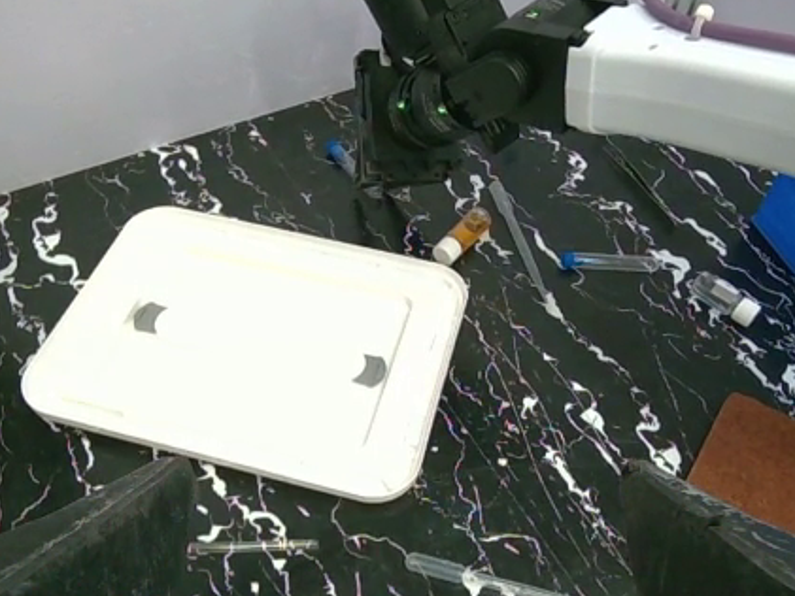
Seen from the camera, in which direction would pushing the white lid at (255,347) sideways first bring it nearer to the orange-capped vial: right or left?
Right
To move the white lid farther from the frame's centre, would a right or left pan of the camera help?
Right
